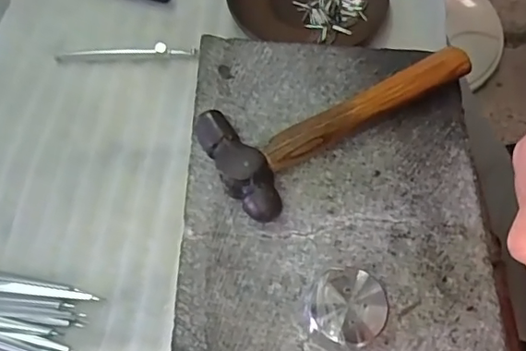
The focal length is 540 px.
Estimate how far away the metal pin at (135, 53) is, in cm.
37.9
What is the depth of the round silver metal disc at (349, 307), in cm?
23.9
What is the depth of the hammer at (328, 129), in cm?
28.8
